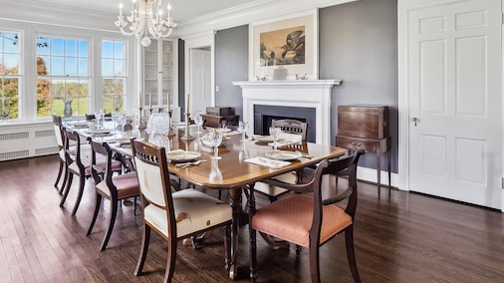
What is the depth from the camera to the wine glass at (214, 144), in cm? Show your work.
Opposite edges: (215, 128), (213, 164)
Physical size parallel to the image plane ~ 26.0 cm
Size in the image = sqrt((215 - 213)**2 + (164 - 128)**2) = 36 px
Focal length ~ 310 px
Distance from the camera = focal length * physical size / size in the image = 310 * 26.0 / 36 = 223.9 cm
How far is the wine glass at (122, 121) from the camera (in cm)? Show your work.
Opposite edges: (122, 112), (121, 132)
Physical size parallel to the image plane ~ 21.3 cm
Size in the image = sqrt((122 - 121)**2 + (132 - 112)**2) = 20 px
Distance from the camera = focal length * physical size / size in the image = 310 * 21.3 / 20 = 330.1 cm
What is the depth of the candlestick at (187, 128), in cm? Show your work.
Opposite edges: (188, 113), (185, 141)
Physical size parallel to the image plane ~ 26.6 cm
Size in the image = sqrt((188 - 185)**2 + (141 - 113)**2) = 28 px
Distance from the camera = focal length * physical size / size in the image = 310 * 26.6 / 28 = 294.5 cm
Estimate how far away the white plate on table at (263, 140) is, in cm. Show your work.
Opposite edges: (252, 139), (273, 140)
Physical size parallel to the image plane ~ 19.5 cm
Size in the image = sqrt((273 - 252)**2 + (140 - 139)**2) = 21 px
Distance from the camera = focal length * physical size / size in the image = 310 * 19.5 / 21 = 287.9 cm
